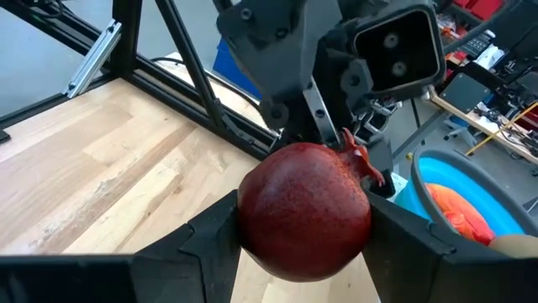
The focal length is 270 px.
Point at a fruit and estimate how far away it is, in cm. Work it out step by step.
Position in the image: (303, 206)
Edge pixels: (269, 156), (354, 257)
Apparent size = sqrt((354 - 269)^2 + (257 - 156)^2) = 132 px
Real size ≈ 3.8 cm
Distance = focal length * real size / apparent size = 270 * 3.8 / 132 = 7.8 cm
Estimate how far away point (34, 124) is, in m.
0.390
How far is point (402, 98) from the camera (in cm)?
18.2
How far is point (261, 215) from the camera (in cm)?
7.7
